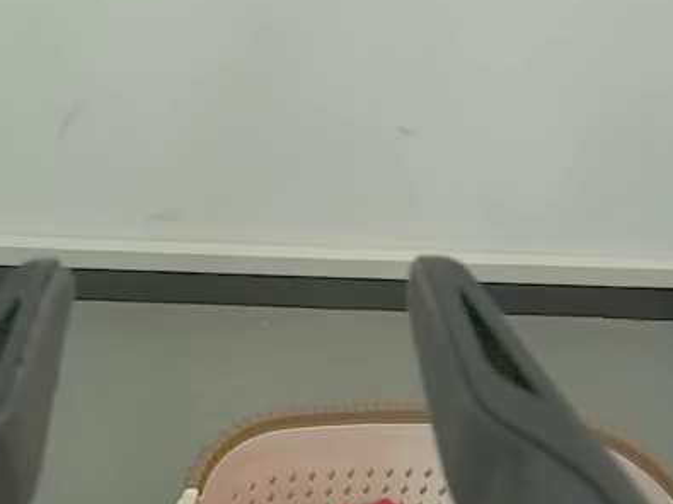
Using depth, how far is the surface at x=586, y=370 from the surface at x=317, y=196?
0.296 m.
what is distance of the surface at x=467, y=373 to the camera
0.089 m.
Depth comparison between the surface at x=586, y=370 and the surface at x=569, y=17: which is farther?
The surface at x=586, y=370.
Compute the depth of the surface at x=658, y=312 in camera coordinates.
0.865 m.
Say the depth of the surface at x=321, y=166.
0.717 m.
